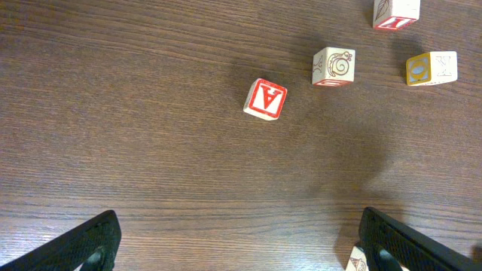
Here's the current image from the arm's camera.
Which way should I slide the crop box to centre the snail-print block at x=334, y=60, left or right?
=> right
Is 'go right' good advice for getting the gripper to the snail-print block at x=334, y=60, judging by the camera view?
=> yes
